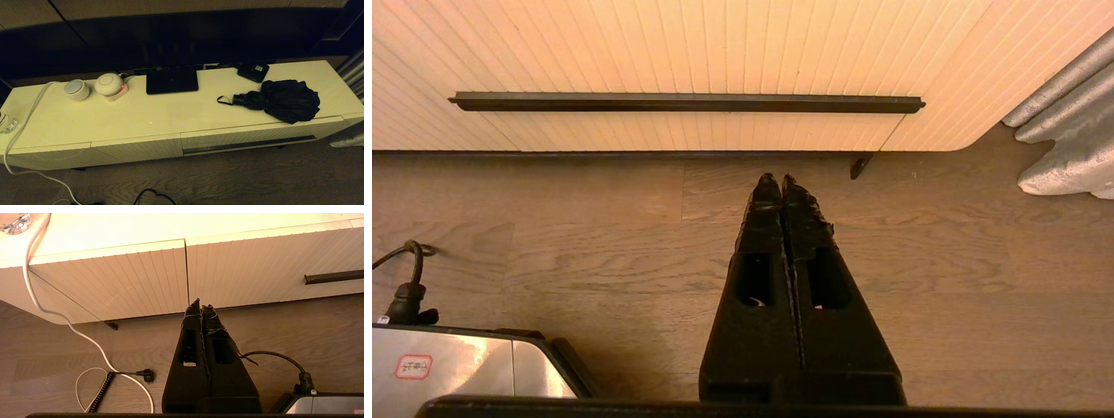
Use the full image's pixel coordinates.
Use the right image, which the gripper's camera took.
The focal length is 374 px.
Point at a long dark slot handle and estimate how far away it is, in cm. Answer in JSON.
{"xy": [684, 102], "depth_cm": 50.9}
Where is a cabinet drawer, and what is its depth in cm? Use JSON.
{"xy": [697, 58], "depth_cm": 44.9}
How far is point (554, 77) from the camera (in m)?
0.484
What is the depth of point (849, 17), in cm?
39.0
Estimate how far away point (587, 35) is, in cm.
41.7
